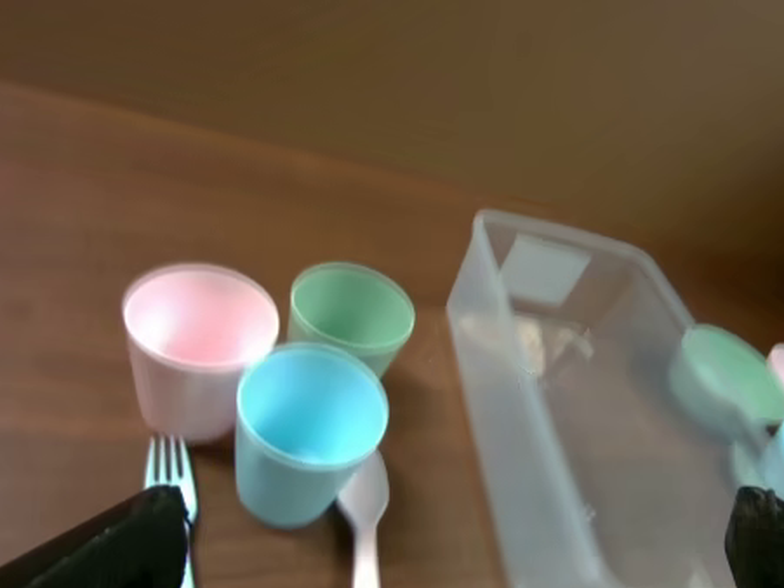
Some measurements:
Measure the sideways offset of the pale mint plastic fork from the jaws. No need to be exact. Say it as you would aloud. left seventeen centimetres
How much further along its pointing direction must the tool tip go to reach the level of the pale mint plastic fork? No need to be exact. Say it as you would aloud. eighteen centimetres
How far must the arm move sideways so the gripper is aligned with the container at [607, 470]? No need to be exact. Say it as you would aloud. right twelve centimetres
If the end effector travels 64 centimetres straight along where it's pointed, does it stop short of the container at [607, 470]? no
